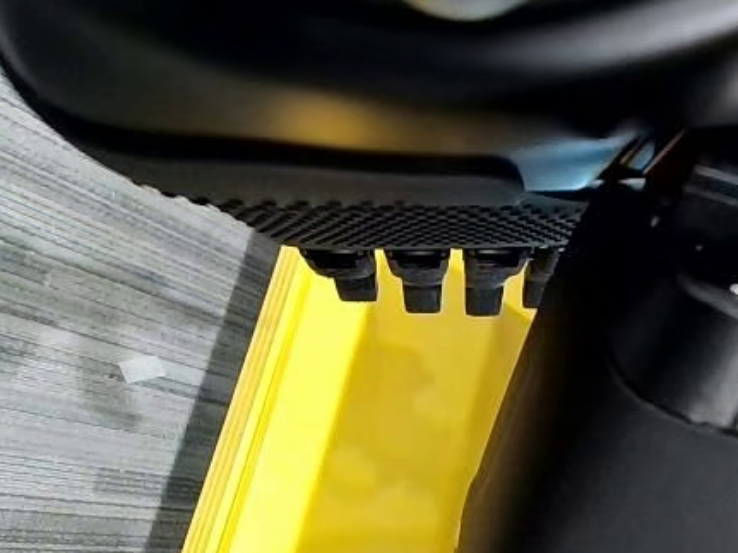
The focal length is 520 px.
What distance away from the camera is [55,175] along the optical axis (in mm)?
604

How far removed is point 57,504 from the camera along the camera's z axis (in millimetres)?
594

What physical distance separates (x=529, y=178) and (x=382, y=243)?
4.1 centimetres

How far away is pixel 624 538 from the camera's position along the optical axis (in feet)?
0.178

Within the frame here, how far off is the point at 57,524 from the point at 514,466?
2.221 ft

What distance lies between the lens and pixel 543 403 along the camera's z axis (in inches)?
2.32

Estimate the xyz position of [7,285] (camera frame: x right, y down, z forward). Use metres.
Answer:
(-0.343, 0.013, 0.578)

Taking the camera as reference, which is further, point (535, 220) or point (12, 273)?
point (12, 273)

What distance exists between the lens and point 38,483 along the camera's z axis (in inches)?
22.99

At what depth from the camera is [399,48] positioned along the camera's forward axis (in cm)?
4.9

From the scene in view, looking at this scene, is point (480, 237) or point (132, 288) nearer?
point (480, 237)

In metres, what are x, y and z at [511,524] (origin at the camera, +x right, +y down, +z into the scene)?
(0.019, 0.033, 0.064)

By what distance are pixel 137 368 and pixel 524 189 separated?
2.158 ft

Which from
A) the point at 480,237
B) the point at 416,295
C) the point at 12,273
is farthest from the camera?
the point at 12,273

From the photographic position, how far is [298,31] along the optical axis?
0.162ft

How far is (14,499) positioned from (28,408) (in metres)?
0.092

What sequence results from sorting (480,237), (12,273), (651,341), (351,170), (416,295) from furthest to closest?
1. (12,273)
2. (416,295)
3. (480,237)
4. (351,170)
5. (651,341)

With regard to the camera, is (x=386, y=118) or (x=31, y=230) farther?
(x=31, y=230)

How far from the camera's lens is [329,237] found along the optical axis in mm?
97

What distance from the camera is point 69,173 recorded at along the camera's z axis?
2.007 feet

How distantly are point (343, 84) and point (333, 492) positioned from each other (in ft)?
1.897

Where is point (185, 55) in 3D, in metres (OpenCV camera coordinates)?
(-0.015, -0.019, 0.053)

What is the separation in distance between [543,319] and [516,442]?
0.056ft
